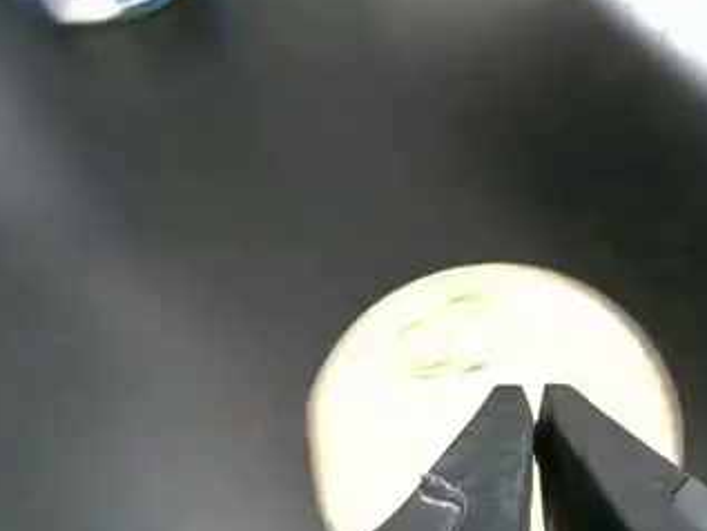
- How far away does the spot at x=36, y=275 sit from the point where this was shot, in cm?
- 25.6cm
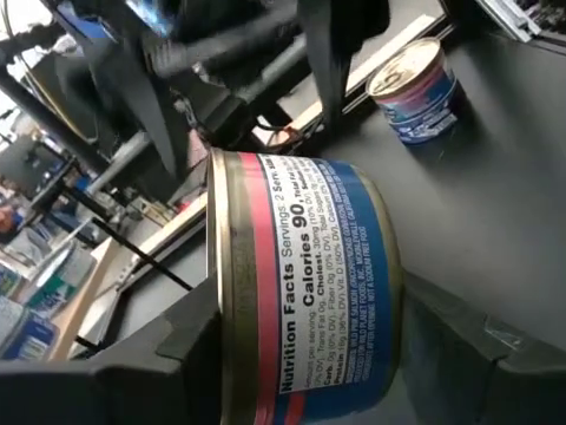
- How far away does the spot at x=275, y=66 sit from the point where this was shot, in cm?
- 83.8cm
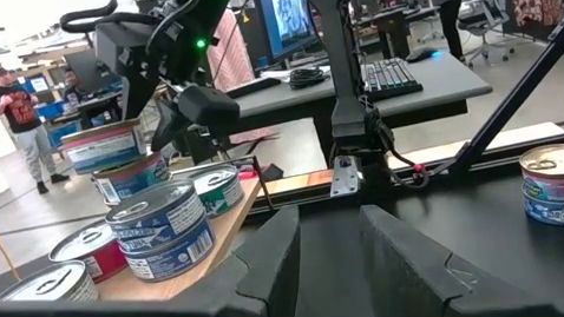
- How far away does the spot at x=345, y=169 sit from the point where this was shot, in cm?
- 76.4cm
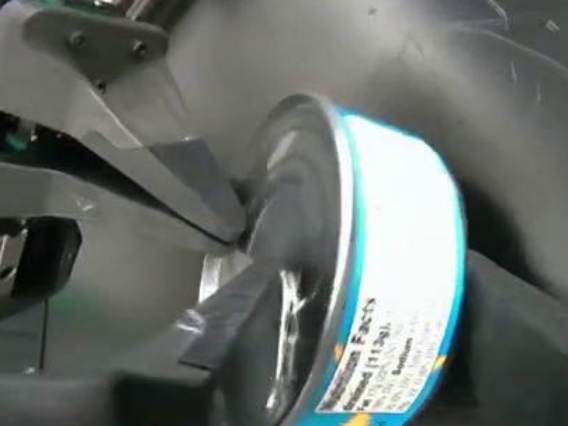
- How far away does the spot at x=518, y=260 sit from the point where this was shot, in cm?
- 11.0cm
